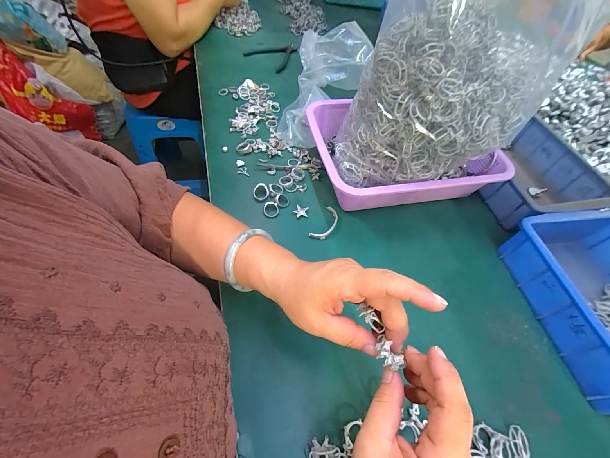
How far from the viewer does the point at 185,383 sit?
0.626 feet

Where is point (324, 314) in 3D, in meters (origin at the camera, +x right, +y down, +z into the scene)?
(0.015, 0.069, 0.217)

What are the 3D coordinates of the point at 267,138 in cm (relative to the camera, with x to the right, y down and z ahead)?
(-7.2, -17.4, 52.3)

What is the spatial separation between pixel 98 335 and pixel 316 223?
305 millimetres

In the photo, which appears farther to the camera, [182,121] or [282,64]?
[182,121]

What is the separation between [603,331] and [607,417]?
0.100 metres

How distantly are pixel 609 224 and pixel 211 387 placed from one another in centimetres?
57.5

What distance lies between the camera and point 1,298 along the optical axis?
130mm

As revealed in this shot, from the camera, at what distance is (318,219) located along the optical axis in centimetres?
42.7

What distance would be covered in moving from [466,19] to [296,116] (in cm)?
31.2

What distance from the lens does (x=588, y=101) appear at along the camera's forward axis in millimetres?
580

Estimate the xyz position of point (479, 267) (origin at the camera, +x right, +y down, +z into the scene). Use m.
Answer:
(0.263, 0.059, 0.405)

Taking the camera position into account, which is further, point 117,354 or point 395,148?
point 395,148

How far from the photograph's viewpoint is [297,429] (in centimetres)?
27.4

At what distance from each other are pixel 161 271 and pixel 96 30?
2.896ft

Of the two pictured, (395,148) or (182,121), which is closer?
(395,148)

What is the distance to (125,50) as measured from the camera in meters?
0.748

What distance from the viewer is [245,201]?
1.432 ft

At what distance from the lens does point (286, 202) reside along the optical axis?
44.1cm

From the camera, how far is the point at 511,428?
0.924ft

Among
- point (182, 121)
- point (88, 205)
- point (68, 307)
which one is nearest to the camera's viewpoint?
point (68, 307)

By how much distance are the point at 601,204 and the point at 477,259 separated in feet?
0.688

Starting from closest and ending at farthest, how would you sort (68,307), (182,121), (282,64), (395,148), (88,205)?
1. (68,307)
2. (88,205)
3. (395,148)
4. (282,64)
5. (182,121)
